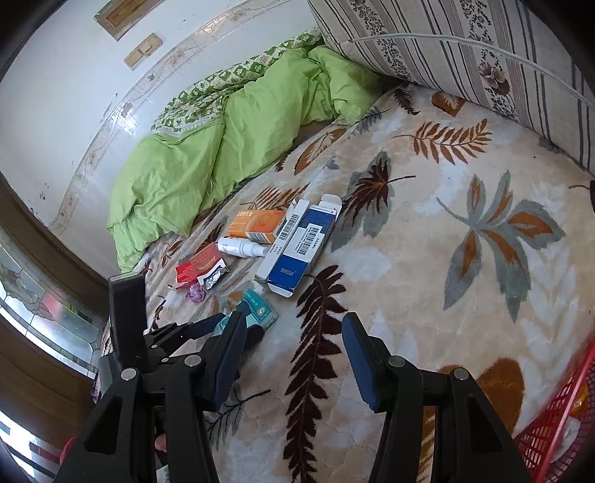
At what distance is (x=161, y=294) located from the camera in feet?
1.46

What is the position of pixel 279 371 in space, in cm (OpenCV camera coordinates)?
(-1.3, 10.8, 19.5)

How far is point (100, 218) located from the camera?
2.825ft

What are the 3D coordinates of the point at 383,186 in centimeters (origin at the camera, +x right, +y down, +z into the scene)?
(12.0, -9.3, 27.6)

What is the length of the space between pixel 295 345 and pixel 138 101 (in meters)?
1.04

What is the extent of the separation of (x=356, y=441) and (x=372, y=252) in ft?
0.58

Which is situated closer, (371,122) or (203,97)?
(371,122)

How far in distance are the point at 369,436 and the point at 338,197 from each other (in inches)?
10.69

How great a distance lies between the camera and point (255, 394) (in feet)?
0.63

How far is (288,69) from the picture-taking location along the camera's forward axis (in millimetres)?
458

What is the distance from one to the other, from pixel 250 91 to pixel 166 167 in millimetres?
331

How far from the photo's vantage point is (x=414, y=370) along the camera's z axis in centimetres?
6.7

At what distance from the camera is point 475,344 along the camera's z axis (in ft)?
0.38

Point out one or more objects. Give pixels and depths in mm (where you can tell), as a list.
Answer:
- tissue pack (260,310): 244 mm
- red mesh basket (558,420)
- white cable (482,45)

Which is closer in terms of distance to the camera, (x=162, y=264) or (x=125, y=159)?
(x=162, y=264)

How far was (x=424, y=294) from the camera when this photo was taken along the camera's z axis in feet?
0.54

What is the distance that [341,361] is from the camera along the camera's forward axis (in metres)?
0.17

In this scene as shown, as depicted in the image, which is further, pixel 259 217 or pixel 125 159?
pixel 125 159
